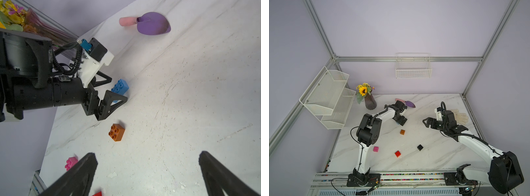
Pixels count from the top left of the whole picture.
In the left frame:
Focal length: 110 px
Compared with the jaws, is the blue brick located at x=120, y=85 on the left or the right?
left

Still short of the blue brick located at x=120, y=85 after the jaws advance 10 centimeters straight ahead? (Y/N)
Y.

